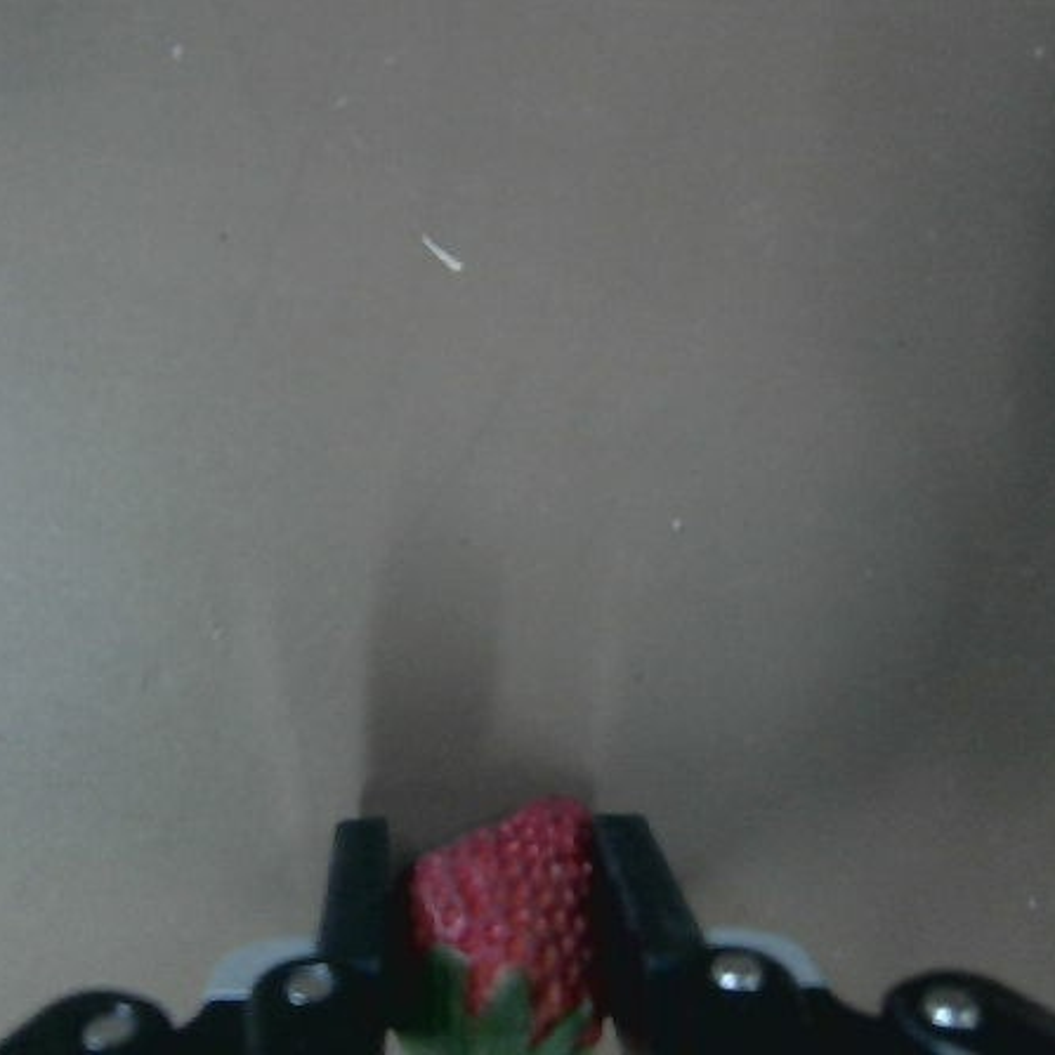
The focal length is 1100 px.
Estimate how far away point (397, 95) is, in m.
0.14
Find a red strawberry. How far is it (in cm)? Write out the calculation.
Pixel: (501, 900)
Opposite edges: (411, 926), (588, 926)
Size in the image = 588 - 411 = 177 px
Real size: about 2.2 cm
Depth = focal length * real size / size in the image = 1100 * 2.2 / 177 = 13.7 cm
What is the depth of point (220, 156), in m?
0.14
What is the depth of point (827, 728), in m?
0.16
